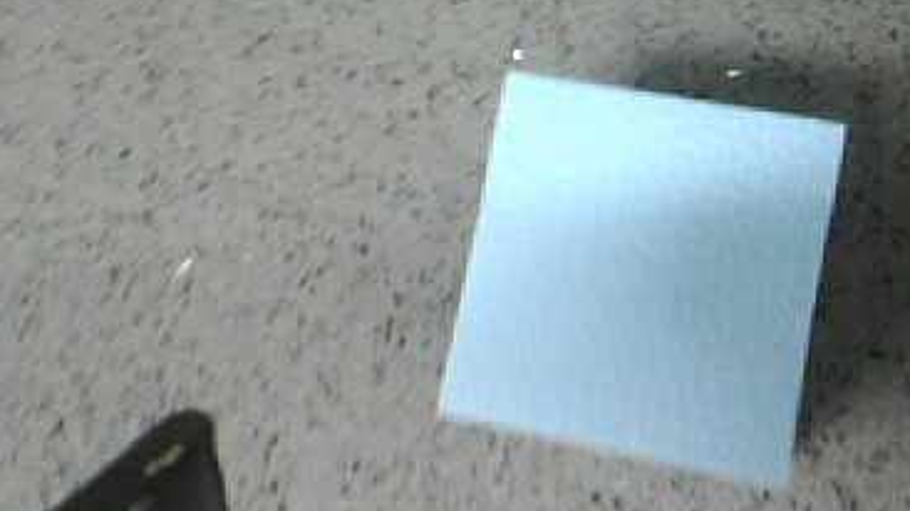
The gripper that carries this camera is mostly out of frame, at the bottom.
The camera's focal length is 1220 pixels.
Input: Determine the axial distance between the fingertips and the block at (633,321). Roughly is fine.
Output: Approximately 8 centimeters.
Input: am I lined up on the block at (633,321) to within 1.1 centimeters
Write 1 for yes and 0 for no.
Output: 0
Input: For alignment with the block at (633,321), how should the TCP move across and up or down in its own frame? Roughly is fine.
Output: 1 centimeter to the right / 3 centimeters down.
